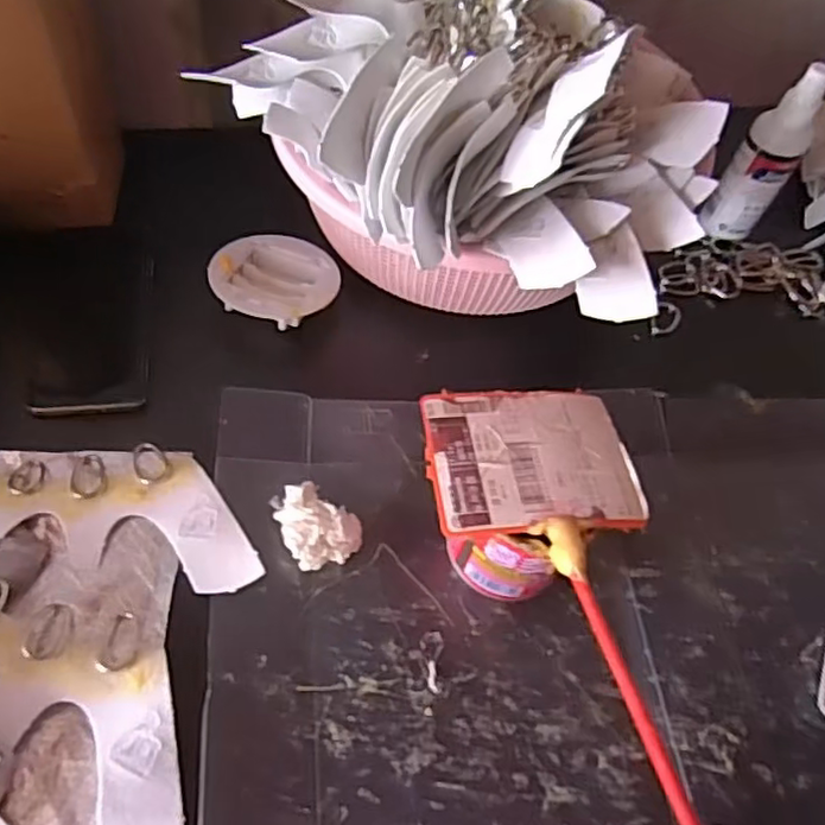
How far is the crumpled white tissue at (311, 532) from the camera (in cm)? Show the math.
Edges: (305, 481), (338, 565)
Physical span ≈ 5.0 cm
Apparent span = √((338 - 305)² + (565 - 481)²) = 90 px
Focal length ≈ 740 px
Depth = focal length · physical span / apparent span = 740 · 5.0 / 90 = 41.1 cm
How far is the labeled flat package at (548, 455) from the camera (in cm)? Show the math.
Edges: (426, 472), (633, 463)
Physical span ≈ 10.4 cm
Apparent span = √((633 - 426)² + (472 - 463)²) = 207 px
Depth = focal length · physical span / apparent span = 740 · 10.4 / 207 = 37.2 cm
